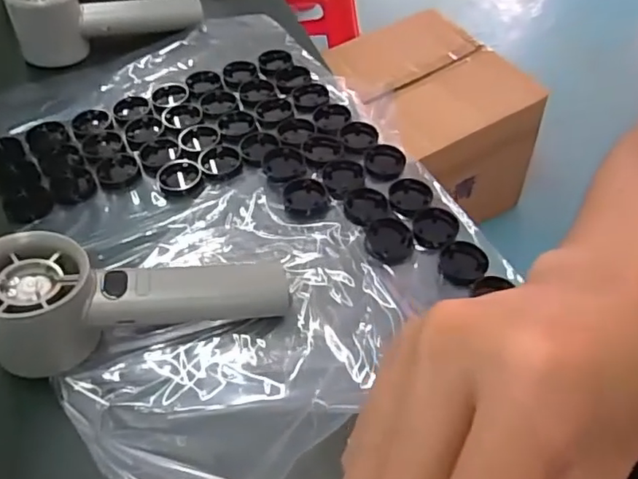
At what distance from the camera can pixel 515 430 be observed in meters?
0.119

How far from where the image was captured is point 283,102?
1.471ft

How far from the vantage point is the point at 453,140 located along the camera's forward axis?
1025mm

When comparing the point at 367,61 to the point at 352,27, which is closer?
the point at 367,61

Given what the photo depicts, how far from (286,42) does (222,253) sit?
24.5cm

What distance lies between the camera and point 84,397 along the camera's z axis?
294mm

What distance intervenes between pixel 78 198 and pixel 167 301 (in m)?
0.141

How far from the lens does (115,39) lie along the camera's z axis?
0.509 meters

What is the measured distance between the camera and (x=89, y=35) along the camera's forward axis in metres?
0.498

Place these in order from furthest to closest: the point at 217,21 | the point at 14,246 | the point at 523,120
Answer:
the point at 523,120 → the point at 217,21 → the point at 14,246

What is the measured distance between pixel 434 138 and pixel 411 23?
1.064 feet

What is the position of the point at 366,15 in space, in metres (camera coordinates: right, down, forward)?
(0.180, -0.837, 2.116)

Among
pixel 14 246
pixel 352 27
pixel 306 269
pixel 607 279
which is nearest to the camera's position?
pixel 607 279

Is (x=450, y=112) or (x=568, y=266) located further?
(x=450, y=112)

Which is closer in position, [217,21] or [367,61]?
[217,21]

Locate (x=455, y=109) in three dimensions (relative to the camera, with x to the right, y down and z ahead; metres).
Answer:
(0.264, -0.251, 1.078)

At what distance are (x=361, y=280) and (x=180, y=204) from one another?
0.460 ft

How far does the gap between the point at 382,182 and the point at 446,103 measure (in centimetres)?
75.9

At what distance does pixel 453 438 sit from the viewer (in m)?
0.127

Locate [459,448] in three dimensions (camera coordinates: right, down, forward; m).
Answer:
(0.032, 0.048, 0.125)

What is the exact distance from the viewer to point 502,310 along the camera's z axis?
0.145 m

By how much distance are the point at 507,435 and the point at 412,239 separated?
245 mm

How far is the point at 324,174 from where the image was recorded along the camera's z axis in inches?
15.51
